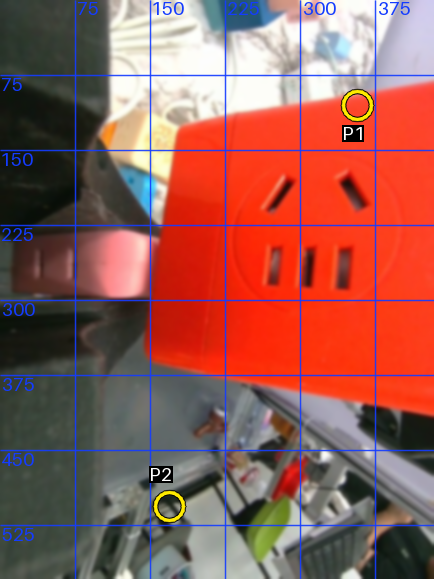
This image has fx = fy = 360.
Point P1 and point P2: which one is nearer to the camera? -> point P1
